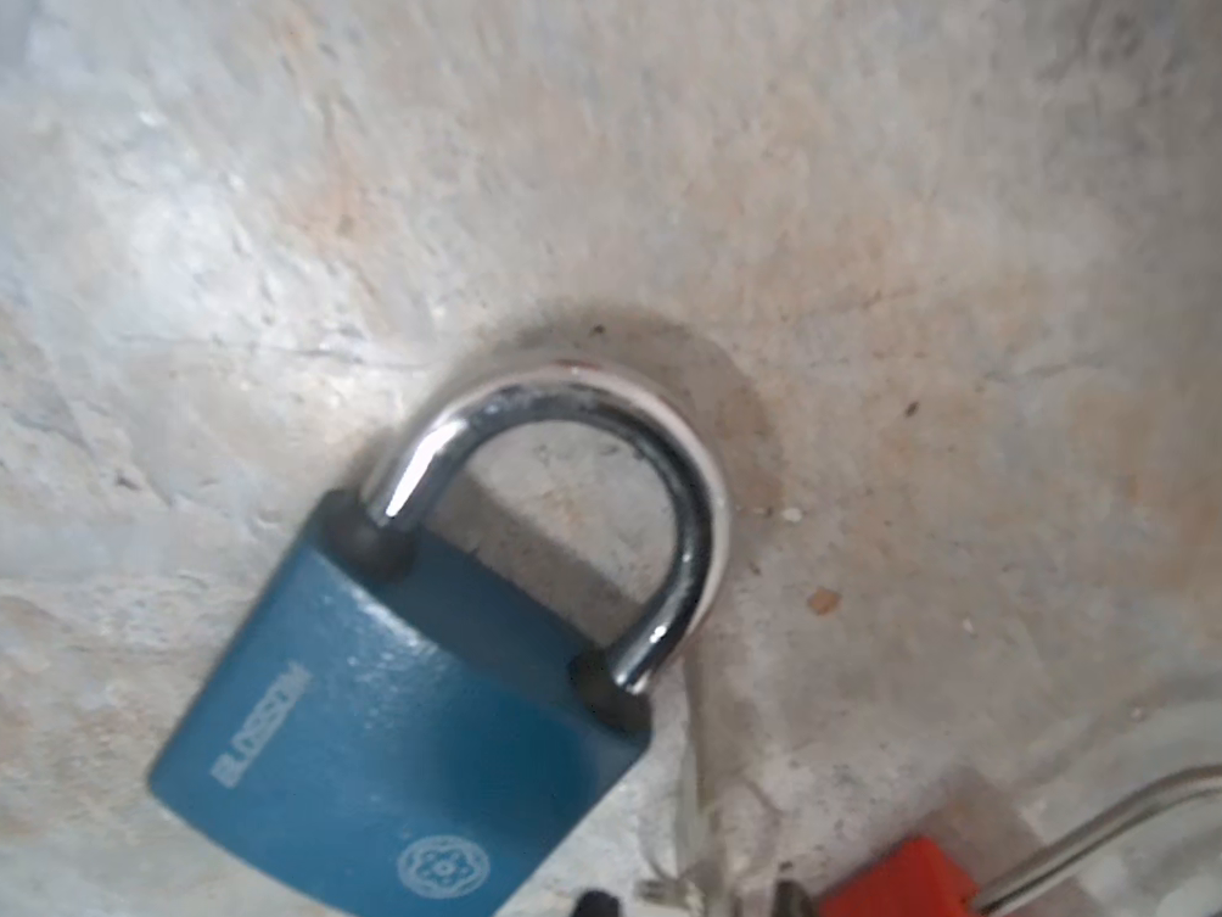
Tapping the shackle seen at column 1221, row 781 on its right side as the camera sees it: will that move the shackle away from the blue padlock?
No.
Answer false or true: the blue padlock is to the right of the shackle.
False.
